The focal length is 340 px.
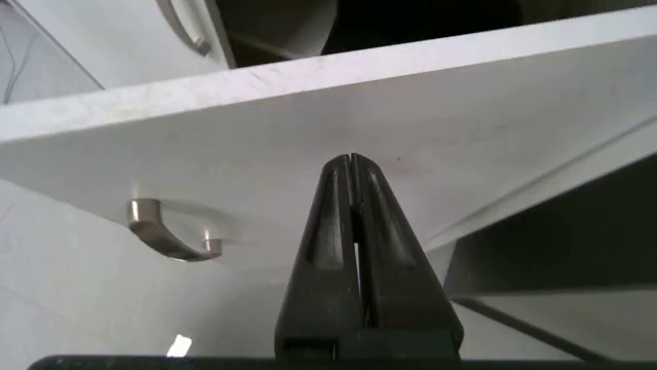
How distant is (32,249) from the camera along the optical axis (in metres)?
0.95

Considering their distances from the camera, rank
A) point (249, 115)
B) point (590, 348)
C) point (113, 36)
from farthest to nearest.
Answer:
point (590, 348) > point (113, 36) > point (249, 115)

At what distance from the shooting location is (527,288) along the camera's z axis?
507mm

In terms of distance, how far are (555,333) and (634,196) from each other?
0.46 meters

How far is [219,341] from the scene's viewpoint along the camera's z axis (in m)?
0.89

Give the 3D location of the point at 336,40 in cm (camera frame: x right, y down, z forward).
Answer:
(0.9, -15.7, 36.9)

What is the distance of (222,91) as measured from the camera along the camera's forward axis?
0.12 m

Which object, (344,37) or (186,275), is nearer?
(344,37)

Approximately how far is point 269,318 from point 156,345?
0.31 metres

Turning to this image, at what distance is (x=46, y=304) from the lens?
0.92 metres

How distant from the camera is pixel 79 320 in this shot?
907mm

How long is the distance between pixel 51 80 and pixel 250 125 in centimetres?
132.8

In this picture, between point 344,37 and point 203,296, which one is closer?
point 344,37

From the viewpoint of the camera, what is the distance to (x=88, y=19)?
323 mm

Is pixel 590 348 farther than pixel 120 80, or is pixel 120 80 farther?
pixel 590 348

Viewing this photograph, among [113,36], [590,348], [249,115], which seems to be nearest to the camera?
[249,115]

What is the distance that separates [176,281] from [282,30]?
0.79 metres

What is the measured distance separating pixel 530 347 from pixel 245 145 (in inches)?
40.27

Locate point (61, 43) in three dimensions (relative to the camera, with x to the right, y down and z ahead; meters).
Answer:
(-0.321, -0.169, 0.404)

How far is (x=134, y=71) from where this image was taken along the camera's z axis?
1.276 feet

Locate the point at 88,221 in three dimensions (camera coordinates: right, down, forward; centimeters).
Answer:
(-68.5, 10.8, 96.1)

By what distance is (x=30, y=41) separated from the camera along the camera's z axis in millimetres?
1133

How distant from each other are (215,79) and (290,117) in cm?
3.1
